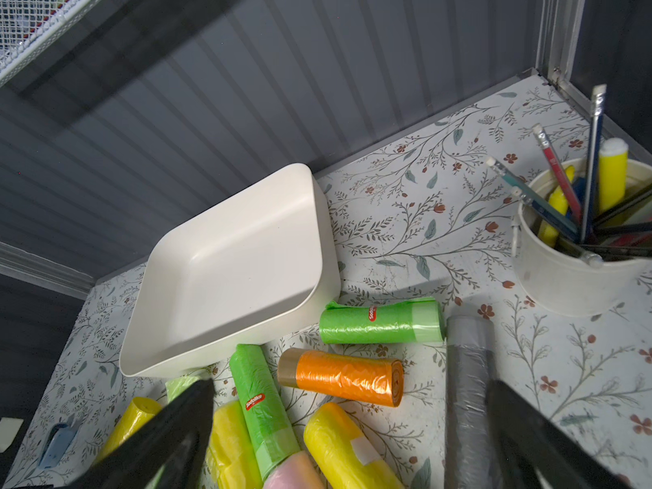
(1) If the orange roll at pixel (x=346, y=376) got shoved toward the grey roll at pixel (x=468, y=380), would it move to the right from the camera's view?
Solution: Yes
(2) Sweeping your gaze from the left side of the picture, which of the grey roll at pixel (x=468, y=380) or the orange roll at pixel (x=346, y=376) would you notice earlier?
Solution: The orange roll
